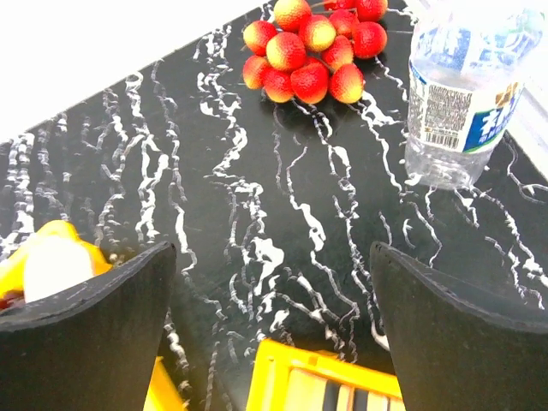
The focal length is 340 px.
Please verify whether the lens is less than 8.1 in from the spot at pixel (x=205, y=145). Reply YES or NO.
NO
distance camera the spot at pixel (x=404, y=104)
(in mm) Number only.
358
